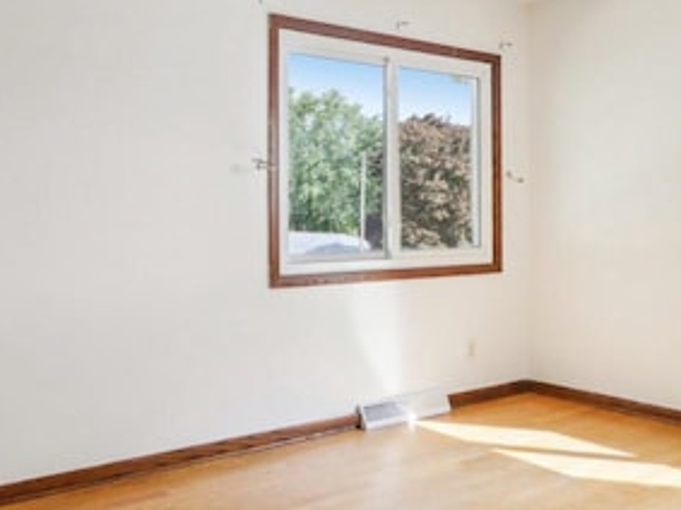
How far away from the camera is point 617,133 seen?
4.42m

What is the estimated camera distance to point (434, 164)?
4.50 meters

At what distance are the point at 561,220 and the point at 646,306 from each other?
726 mm

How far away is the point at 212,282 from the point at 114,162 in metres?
0.71

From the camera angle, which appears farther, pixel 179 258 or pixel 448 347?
pixel 448 347

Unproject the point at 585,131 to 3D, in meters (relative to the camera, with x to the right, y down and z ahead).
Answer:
(1.45, -0.74, 4.58)

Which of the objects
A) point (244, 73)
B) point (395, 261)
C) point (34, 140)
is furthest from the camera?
point (395, 261)

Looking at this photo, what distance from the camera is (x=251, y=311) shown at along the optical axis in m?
3.70

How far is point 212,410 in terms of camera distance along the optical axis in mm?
3599

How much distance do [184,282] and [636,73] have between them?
2723mm

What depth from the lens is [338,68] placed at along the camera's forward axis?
4.00m

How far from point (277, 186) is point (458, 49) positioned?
1.50m

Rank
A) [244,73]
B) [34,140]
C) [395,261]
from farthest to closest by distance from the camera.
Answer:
[395,261], [244,73], [34,140]

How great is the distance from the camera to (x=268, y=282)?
374cm

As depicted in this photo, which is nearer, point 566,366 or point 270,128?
point 270,128

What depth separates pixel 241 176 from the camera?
363 cm

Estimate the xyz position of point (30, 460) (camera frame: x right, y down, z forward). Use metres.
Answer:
(-1.22, 0.80, 3.11)

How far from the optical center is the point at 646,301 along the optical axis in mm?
4337

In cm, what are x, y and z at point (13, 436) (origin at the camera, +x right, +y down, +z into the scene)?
(-128, 70, 307)

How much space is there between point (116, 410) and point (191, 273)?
26.0 inches

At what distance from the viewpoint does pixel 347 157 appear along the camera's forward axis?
4.08m

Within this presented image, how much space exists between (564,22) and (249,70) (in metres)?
2.12

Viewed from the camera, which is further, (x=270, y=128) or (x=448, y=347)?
(x=448, y=347)
